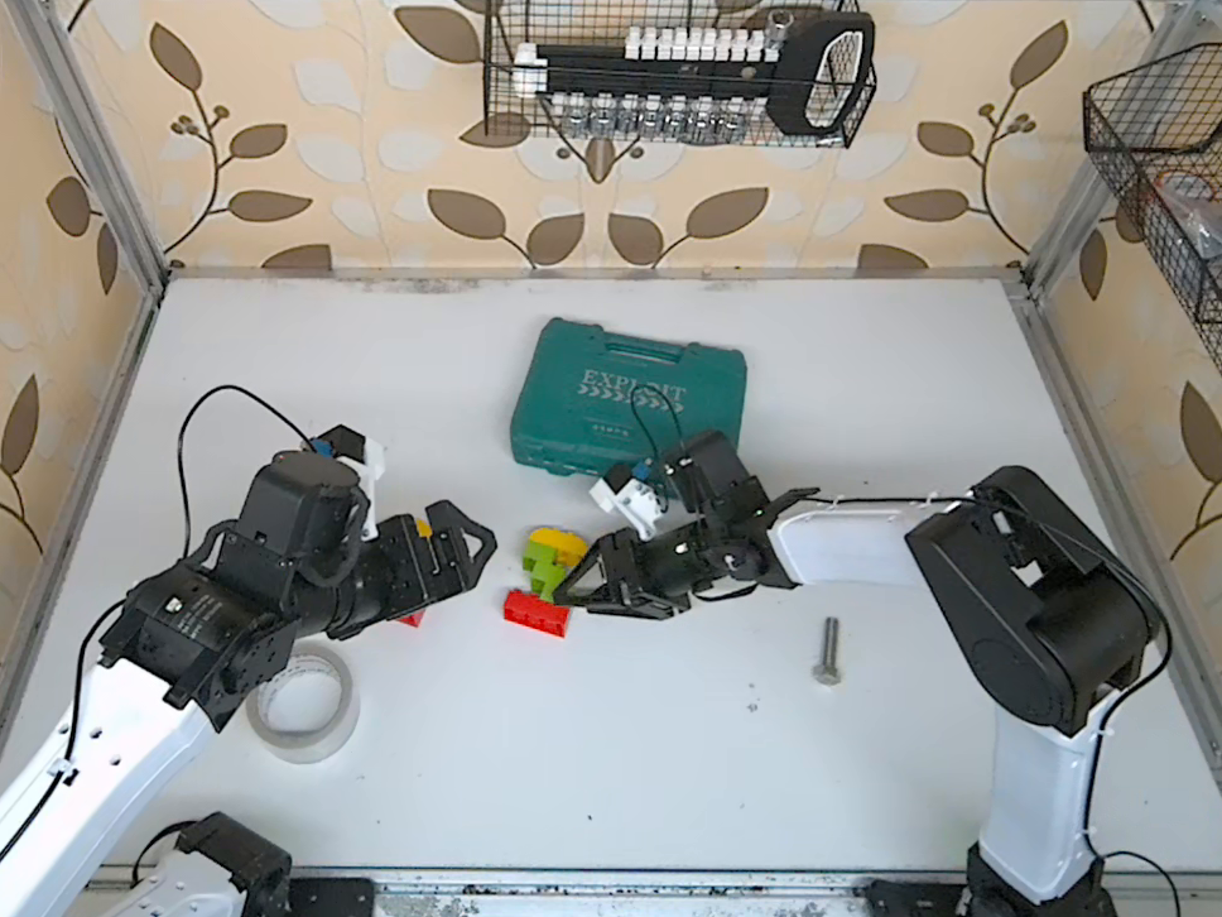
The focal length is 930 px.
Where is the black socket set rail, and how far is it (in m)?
(811, 71), 0.850 m
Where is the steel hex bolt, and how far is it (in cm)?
(827, 671), 88.1 cm
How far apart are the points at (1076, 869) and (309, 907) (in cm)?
57.4
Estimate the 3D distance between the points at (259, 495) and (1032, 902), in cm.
58.6
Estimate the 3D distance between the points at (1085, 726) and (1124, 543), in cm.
57.7
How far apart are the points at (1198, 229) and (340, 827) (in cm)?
88.6
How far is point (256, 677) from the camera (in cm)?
52.8
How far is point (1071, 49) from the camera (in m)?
1.015
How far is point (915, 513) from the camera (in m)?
0.597
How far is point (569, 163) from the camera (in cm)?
113.0
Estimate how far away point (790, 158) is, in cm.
113.3
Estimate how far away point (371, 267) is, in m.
1.251
